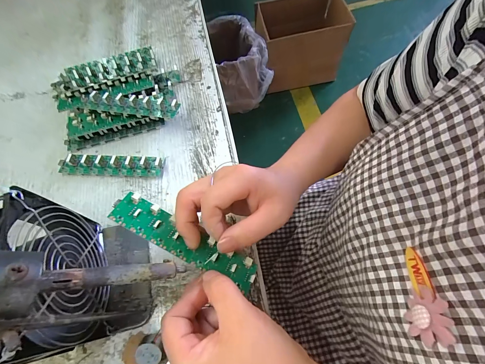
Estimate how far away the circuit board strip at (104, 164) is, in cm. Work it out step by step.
Edge pixels: (58, 163), (163, 167)
Real span ≈ 13.7 cm
Span in pixels = √((163 − 58)² + (167 − 163)²) = 105 px
Focal length ≈ 250 px
Distance from the camera = focal length × real span ÷ span in pixels = 250 × 13.7 ÷ 105 = 32.6 cm
